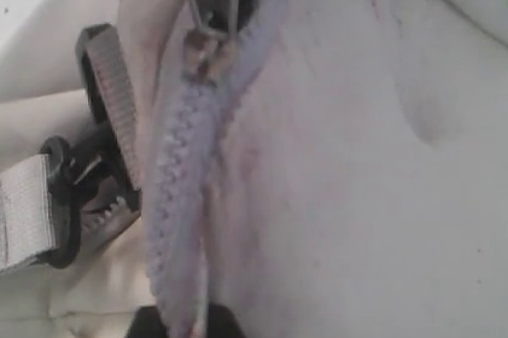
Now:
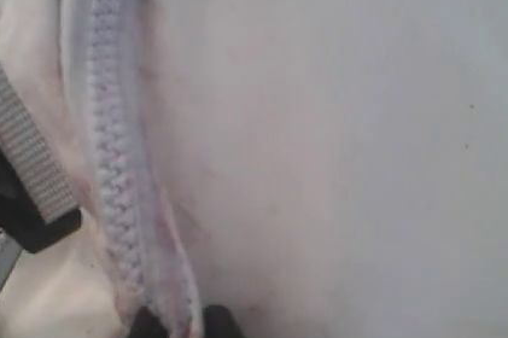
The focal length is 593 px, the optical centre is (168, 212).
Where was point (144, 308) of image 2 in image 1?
moved
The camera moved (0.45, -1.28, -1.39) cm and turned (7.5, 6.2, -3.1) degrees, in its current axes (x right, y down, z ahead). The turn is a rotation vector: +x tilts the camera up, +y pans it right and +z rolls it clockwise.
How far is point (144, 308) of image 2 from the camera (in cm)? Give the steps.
In image 1: it moved, so can't triangulate
Depth by eye ≈ 11.3 cm
